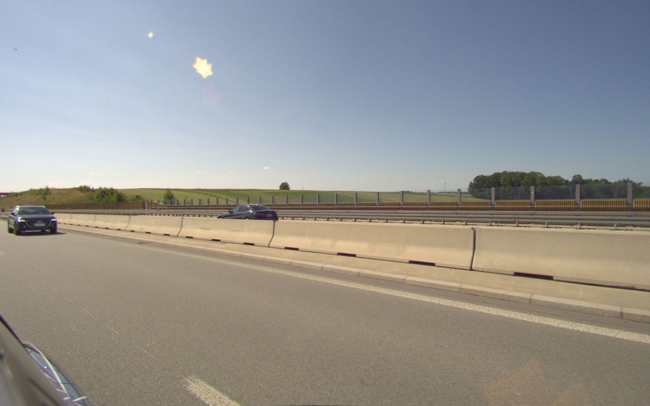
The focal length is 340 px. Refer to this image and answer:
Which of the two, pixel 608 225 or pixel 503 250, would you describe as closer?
pixel 503 250

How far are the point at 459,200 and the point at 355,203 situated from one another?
26.0ft

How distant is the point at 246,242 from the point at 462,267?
701cm

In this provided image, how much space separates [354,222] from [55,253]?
17.5 meters

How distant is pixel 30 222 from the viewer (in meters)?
21.8

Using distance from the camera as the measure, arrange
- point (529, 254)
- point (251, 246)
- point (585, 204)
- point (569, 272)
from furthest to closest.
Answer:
point (585, 204)
point (251, 246)
point (529, 254)
point (569, 272)

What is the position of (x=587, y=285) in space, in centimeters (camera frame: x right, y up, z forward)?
(425, -129, 536)

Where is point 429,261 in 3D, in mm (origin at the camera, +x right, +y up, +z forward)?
(2305, -1220, 7132)

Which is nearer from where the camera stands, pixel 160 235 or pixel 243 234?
pixel 243 234

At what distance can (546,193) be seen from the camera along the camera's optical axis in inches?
717

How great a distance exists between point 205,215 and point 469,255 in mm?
36125

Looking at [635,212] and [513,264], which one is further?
[635,212]

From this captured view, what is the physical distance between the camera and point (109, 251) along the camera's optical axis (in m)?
12.5

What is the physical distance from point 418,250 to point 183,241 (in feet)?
33.7

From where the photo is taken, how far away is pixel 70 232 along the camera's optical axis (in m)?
22.4

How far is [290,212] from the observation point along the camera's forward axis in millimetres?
31065

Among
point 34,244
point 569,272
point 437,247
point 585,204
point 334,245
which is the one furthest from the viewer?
point 585,204

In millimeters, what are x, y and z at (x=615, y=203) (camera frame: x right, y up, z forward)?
(14426, -71, 16461)

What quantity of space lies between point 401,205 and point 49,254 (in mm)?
19494

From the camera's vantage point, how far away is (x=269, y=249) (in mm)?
10387

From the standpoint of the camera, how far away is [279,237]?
1035cm

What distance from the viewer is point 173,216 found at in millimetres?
46509

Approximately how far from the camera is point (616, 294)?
514cm
